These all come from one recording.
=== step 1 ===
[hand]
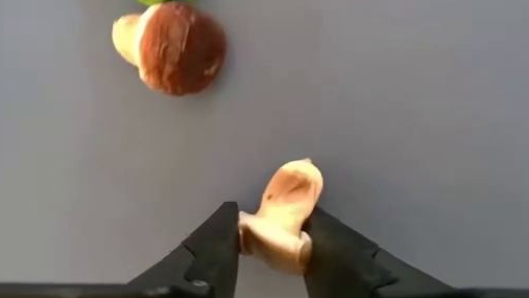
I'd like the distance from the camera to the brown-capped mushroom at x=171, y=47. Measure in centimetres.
The image puts the brown-capped mushroom at x=171, y=47 at a depth of 8.9 cm.
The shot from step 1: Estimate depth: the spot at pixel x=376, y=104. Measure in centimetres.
From the lens, the spot at pixel x=376, y=104 is about 11.1 cm away.
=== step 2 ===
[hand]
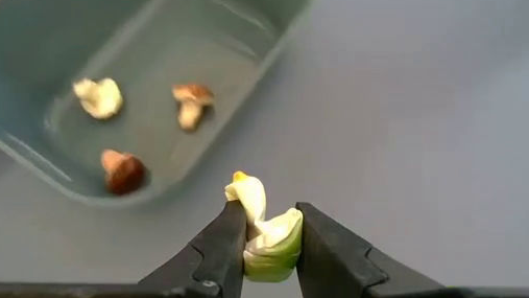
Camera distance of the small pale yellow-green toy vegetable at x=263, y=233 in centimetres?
The small pale yellow-green toy vegetable at x=263, y=233 has a depth from the camera of 9.7 cm.
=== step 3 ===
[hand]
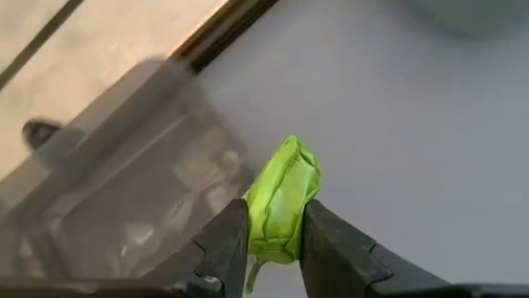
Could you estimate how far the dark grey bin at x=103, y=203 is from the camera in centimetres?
From the look of it, the dark grey bin at x=103, y=203 is 30.2 cm from the camera.
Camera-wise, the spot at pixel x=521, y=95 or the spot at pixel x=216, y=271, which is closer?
For the spot at pixel x=521, y=95 versus the spot at pixel x=216, y=271, closer to the camera is the spot at pixel x=216, y=271.
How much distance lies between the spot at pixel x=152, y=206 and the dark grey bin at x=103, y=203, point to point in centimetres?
In the real scene, the spot at pixel x=152, y=206 and the dark grey bin at x=103, y=203 are separated by 5.3 cm, point to point.
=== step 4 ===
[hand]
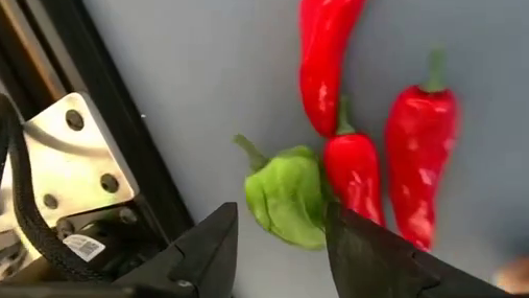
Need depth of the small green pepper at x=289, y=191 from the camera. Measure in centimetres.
In this image, the depth of the small green pepper at x=289, y=191 is roughly 11.9 cm.
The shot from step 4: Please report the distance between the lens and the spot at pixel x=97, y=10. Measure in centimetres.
The distance from the camera to the spot at pixel x=97, y=10 is 14.9 cm.
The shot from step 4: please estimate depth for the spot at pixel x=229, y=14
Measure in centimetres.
The estimated depth of the spot at pixel x=229, y=14 from the camera is 12.9 cm.
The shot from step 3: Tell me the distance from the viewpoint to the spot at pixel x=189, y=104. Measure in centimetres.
The z-distance from the camera to the spot at pixel x=189, y=104 is 29.9 cm.
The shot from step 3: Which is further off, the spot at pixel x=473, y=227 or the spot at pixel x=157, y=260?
Measured from the camera, the farther of the spot at pixel x=473, y=227 and the spot at pixel x=157, y=260 is the spot at pixel x=157, y=260.
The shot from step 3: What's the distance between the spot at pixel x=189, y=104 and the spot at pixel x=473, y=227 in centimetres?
The distance separating the spot at pixel x=189, y=104 and the spot at pixel x=473, y=227 is roughly 23.5 cm.
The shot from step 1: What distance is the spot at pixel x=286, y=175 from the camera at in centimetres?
The distance between the camera and the spot at pixel x=286, y=175 comes out to 10.3 cm.
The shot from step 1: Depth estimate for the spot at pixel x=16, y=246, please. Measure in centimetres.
The camera sees the spot at pixel x=16, y=246 at a depth of 12.7 cm.
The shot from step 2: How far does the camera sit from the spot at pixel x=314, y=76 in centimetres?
The spot at pixel x=314, y=76 is at a depth of 27.2 cm.
